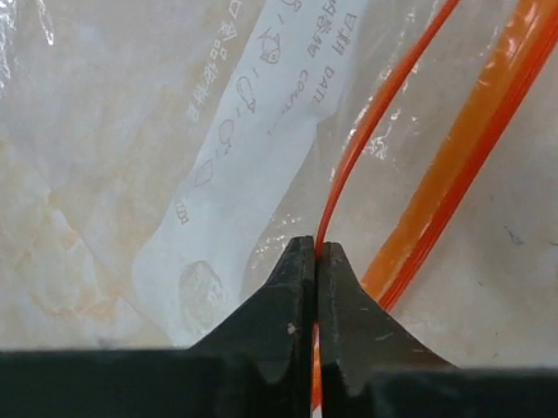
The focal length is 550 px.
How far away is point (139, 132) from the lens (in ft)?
0.799

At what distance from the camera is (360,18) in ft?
0.587

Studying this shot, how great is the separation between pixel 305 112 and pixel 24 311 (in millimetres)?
209

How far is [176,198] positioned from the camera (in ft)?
0.777

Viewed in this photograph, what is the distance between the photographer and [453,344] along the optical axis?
0.178 m

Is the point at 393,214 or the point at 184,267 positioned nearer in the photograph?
the point at 393,214

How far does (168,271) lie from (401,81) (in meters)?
0.132

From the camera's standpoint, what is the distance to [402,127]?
17.6cm

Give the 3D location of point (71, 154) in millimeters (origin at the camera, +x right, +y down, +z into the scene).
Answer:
(-99, -27, 271)

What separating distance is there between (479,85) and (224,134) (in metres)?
0.100

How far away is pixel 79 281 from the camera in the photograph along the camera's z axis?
0.922 feet

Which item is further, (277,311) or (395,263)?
(395,263)

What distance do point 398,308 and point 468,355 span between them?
2.7 cm

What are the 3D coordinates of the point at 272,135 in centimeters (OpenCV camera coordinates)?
(-0.2, -2.8, 20.5)

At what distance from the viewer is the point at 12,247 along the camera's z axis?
310mm

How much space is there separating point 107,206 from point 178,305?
0.193ft

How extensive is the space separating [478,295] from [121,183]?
16.3cm

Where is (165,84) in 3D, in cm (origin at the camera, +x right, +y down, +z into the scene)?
(-4.7, -5.2, 23.1)

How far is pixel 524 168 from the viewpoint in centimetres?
15.7

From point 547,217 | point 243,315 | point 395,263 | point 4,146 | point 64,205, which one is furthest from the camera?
point 4,146

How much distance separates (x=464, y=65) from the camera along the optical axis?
0.163 metres

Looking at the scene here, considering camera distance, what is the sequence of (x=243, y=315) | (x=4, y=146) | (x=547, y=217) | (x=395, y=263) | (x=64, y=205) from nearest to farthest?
(x=243, y=315) → (x=547, y=217) → (x=395, y=263) → (x=64, y=205) → (x=4, y=146)

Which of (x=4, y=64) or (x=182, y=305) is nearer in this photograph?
(x=182, y=305)
